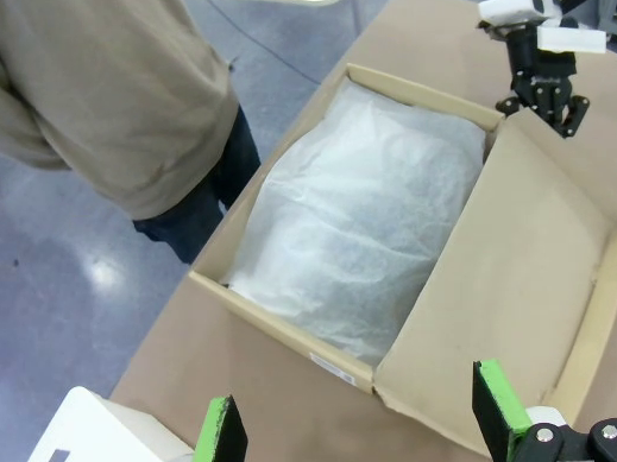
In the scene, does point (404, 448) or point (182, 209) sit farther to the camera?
point (182, 209)

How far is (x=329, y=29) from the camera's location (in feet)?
6.835

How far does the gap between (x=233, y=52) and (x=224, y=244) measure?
192.7cm

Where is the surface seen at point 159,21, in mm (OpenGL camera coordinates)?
(-210, 296, -538)

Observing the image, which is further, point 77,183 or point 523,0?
point 77,183

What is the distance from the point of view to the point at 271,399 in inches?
18.62

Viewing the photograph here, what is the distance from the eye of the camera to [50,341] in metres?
1.663

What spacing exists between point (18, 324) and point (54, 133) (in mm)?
1722

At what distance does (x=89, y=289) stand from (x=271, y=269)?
1.629 meters

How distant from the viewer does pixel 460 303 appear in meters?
0.385

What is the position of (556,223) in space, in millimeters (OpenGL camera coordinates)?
(289, 11, -447)

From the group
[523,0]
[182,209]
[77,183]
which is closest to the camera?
[523,0]

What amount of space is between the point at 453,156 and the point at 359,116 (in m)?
0.119

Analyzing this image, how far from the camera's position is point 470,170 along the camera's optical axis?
47.6 cm

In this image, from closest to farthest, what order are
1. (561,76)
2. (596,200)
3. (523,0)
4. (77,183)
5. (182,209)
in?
(523,0), (561,76), (596,200), (182,209), (77,183)

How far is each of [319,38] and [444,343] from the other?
2.008 meters

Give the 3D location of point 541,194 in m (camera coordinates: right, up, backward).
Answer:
(0.266, 0.045, -0.445)

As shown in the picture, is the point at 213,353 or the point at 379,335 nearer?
the point at 379,335

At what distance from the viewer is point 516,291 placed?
0.412 m

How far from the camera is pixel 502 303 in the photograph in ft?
1.329

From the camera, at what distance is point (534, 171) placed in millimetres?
448

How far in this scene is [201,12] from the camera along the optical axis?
234.4cm

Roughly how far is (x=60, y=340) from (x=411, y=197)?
5.864 feet
